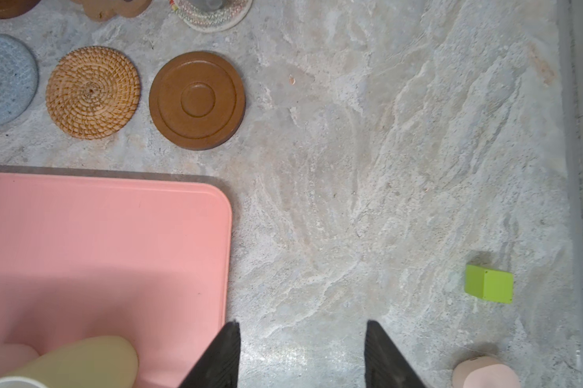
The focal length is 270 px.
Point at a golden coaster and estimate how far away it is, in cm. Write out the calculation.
Position in the image: (94, 82)
Endpoints: (46, 92), (139, 92)
Apparent size = 139 - 46 = 93 px
Physical size ≈ 10.8 cm
Distance from the camera = focal length · physical size / apparent size = 270 · 10.8 / 93 = 31.4 cm
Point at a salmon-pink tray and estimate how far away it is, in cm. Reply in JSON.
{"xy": [86, 257], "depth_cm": 29.3}
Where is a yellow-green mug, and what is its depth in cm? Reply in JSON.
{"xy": [86, 372], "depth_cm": 21.4}
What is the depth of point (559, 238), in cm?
30.9
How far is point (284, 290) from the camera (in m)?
0.295
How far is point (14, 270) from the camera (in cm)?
28.9
